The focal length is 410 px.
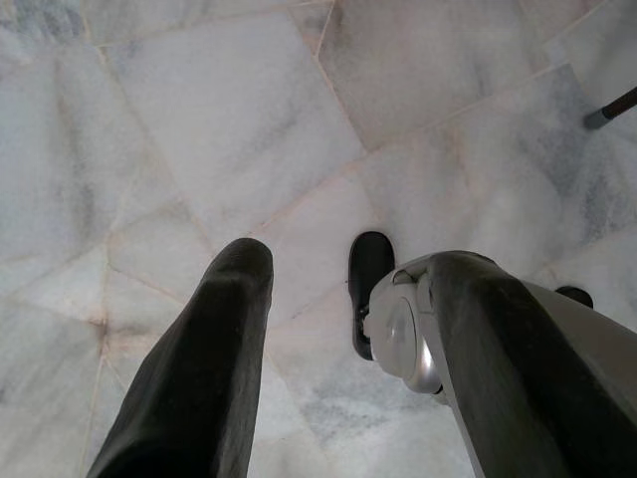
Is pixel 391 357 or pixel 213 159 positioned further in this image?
pixel 213 159

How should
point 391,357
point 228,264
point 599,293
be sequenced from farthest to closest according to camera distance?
point 599,293 → point 391,357 → point 228,264

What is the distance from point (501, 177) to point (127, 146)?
0.586 meters

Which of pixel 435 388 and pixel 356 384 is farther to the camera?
pixel 356 384

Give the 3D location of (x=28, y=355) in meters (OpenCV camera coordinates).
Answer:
(-0.479, 0.193, 0.654)

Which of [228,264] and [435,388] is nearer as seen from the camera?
[228,264]

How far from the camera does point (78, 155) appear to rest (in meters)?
0.641

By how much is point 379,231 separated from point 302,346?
216mm

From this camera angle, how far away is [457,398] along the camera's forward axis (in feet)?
0.288

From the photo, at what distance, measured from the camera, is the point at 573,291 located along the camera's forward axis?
612mm

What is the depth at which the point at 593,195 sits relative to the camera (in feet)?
2.040

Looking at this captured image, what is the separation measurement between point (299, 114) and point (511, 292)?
59.3 cm

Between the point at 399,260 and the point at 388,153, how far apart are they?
0.543 feet

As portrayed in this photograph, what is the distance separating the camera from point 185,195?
0.635 m

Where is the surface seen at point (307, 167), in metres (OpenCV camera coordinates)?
(-0.023, -0.107, 0.629)

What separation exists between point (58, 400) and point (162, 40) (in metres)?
0.602

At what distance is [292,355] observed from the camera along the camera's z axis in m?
0.634

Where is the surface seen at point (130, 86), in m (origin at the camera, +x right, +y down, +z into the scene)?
(-0.301, -0.237, 0.634)

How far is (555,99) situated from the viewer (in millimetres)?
620

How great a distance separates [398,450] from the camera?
63.0 centimetres

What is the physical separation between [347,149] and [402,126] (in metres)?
0.091

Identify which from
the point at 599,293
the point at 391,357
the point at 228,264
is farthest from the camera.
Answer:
the point at 599,293

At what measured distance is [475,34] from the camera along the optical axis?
0.620 meters
